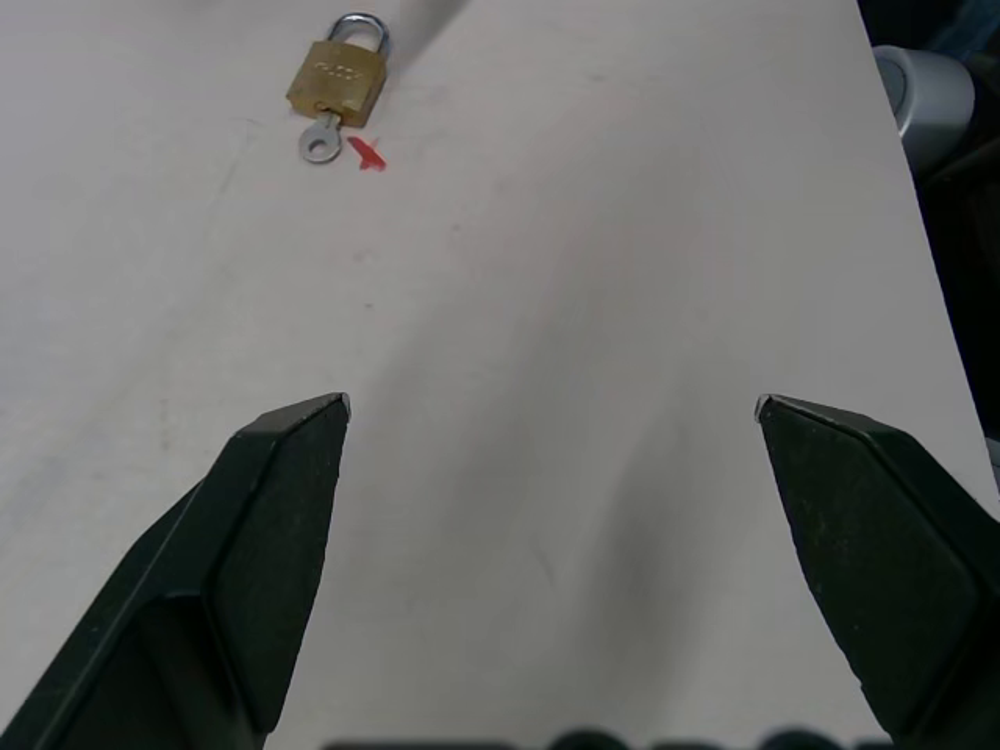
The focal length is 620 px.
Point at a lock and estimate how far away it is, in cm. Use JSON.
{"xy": [341, 77], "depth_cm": 17.4}
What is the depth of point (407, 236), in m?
0.160
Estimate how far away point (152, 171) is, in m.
0.161
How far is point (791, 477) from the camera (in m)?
0.092
